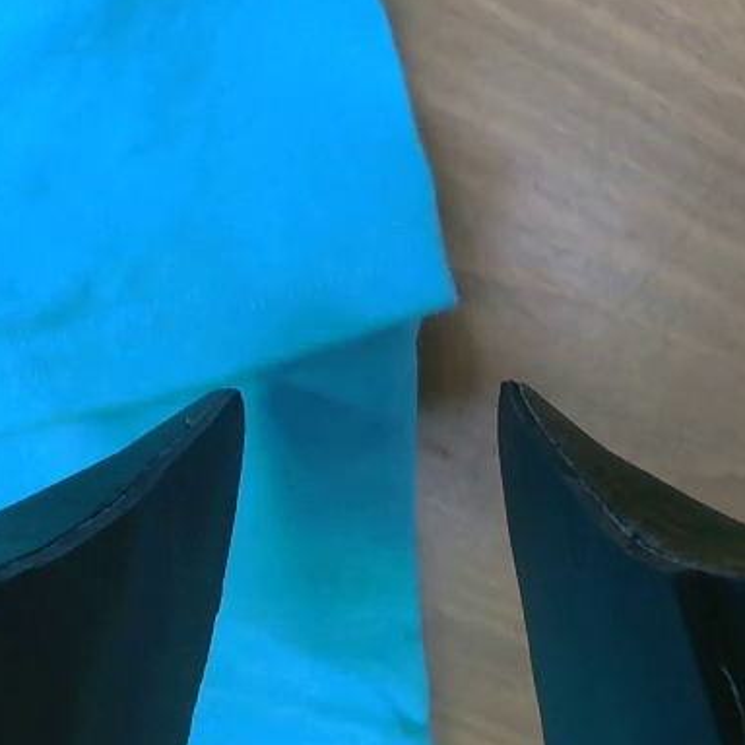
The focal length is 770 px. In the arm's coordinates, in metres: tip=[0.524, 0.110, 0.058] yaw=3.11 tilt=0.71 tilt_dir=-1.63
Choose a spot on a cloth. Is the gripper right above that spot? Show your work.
Cloth: at (101, 177)
Spot straight below the gripper: (370, 383)
Offset right in the picture ≈ -0.054 m
Offset up in the picture ≈ 0.044 m
Picture right, in the arm's axes = (cos(yaw), sin(yaw)) = (cos(3.11), sin(3.11)) = (-1.000, 0.032)
Picture up, in the arm's axes = (-sin(yaw), cos(yaw)) = (-0.032, -1.000)
Move = offset right * picture right + offset up * picture up = -0.054 * (-1.000, 0.032) + 0.044 * (-0.032, -1.000) = (0.053, -0.046) m
Goal = tip + move = (0.524, 0.110) + (0.053, -0.046) = (0.577, 0.064) m
Length of the move = sqrt(0.053^2 + (-0.046)^2) = 0.070 m
Lined up (within 0.02 m)? 0.070 >= 0.02, so no
